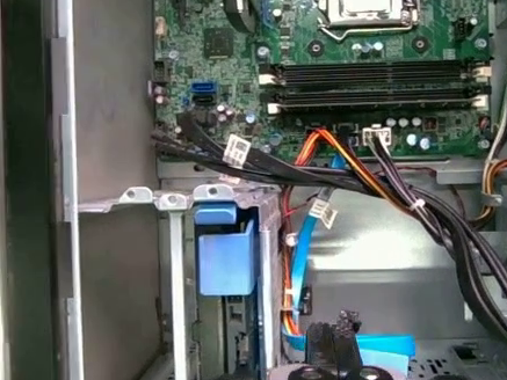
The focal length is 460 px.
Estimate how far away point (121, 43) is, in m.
0.282
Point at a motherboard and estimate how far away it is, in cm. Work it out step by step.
Position in the image: (320, 1)
Endpoints: (156, 19), (487, 19)
Size in the image = 487 - 156 = 331 px
Actual size ≈ 24.0 cm
Distance = focal length * actual size / size in the image = 460 * 24.0 / 331 = 33.4 cm
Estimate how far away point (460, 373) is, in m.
0.306
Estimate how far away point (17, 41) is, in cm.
18.2
